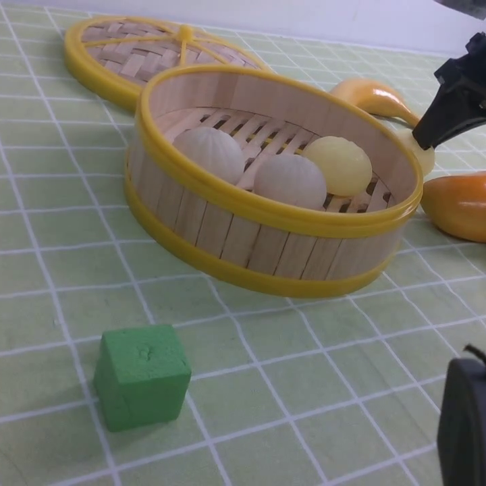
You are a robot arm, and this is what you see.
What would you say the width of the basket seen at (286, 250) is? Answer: That'd be about 0.192 metres.
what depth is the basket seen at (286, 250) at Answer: 0.379 metres, roughly.
